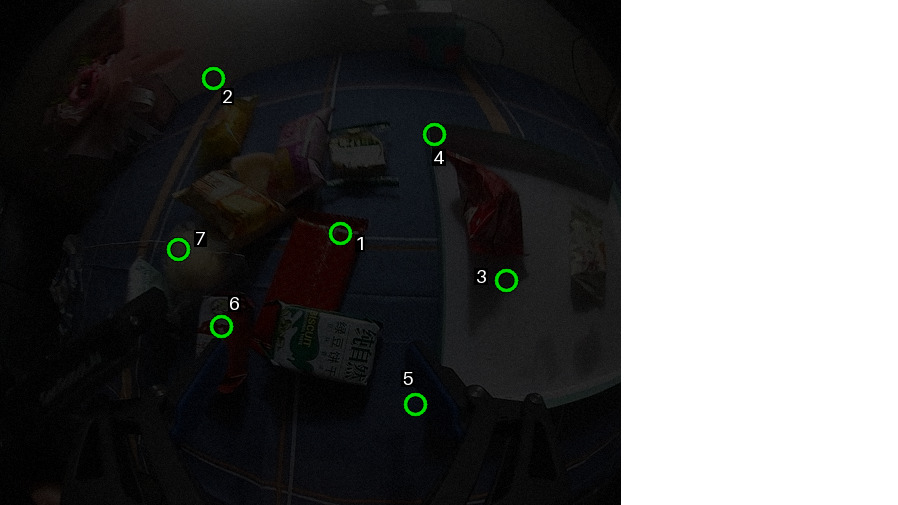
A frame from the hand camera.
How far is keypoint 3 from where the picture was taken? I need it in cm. Roughly 15.6 cm from the viewpoint.
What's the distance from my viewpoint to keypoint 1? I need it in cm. Somewhere near 20.8 cm.
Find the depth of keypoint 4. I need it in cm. It's 20.8 cm away.
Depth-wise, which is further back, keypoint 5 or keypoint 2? keypoint 2
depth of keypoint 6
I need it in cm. Approximately 17.6 cm.
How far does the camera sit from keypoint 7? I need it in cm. That's 19.6 cm.
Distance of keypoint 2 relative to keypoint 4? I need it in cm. Roughly 47.5 cm.
